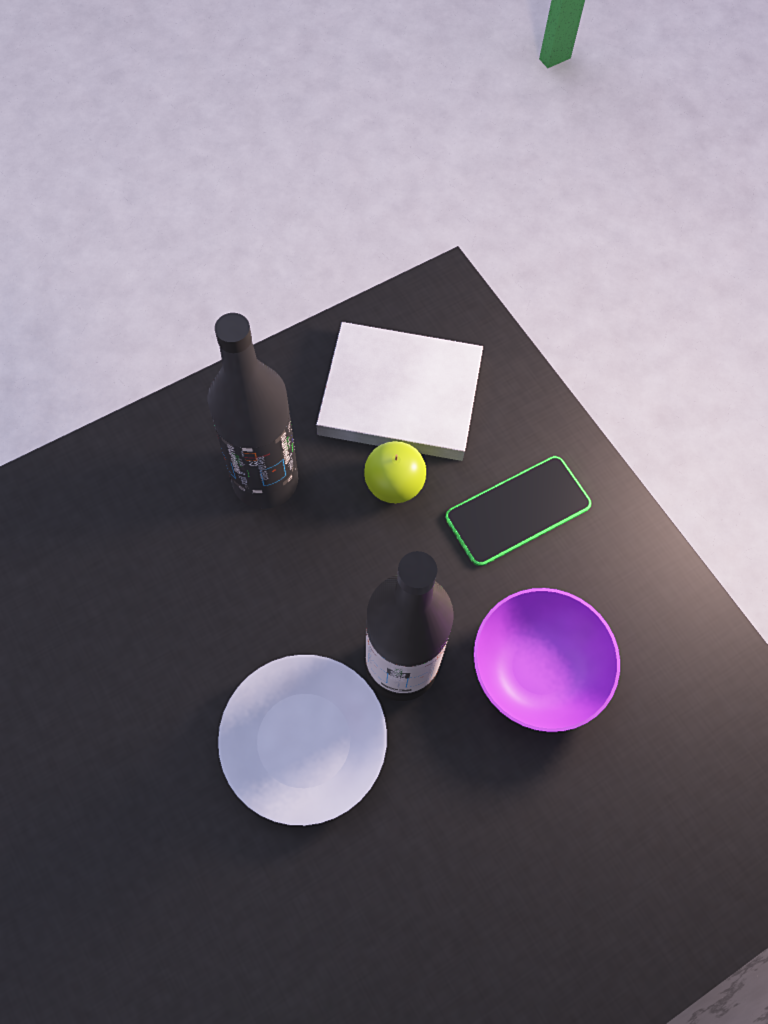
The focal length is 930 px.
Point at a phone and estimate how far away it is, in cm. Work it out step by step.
Position in the image: (517, 511)
Edges: (459, 541), (575, 479)
Size in pixels = sqrt((575 - 459)**2 + (541 - 479)**2) = 132 px
True size ~ 15.5 cm
Depth = focal length * true size / size in pixels = 930 * 15.5 / 132 = 109.2 cm
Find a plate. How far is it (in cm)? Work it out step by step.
Position in the image: (302, 740)
Edges: (302, 655), (302, 824)
Size in pixels = 824 - 655 = 169 px
True size ~ 16.6 cm
Depth = focal length * true size / size in pixels = 930 * 16.6 / 169 = 91.3 cm
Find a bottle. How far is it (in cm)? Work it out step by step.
Position in the image: (252, 419)
Edges: (212, 416), (287, 405)
Size in pixels = sqrt((287 - 212)**2 + (416 - 405)**2) = 76 px
True size ~ 7.2 cm
Depth = focal length * true size / size in pixels = 930 * 7.2 / 76 = 88.1 cm
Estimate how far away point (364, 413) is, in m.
1.07
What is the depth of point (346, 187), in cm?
226.0
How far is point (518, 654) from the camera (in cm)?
99.0
